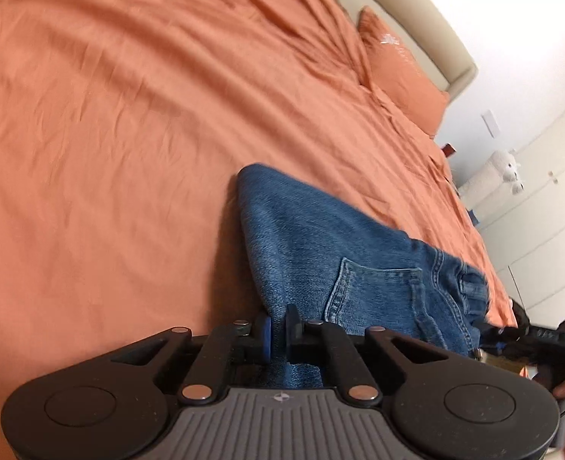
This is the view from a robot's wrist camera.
> How much farther away does the point at (137, 71) sit than the orange bed at (109, 140) (mm)?
36 mm
> How much farther away does the point at (270, 68) sit than the point at (64, 279) (mm)?
326 mm
> How much farther away does the point at (378, 52) sit than the point at (107, 225) (mm)?
798 mm
> How much farther away does the point at (474, 181) sit than the point at (46, 343) (mm)?
1598 mm
> Any idea how far the orange bed at (109, 140) is from the point at (474, 181) (mm)?
2156 mm
> Q: distance between the point at (46, 343) and the point at (107, 225) (mm)?
79 mm
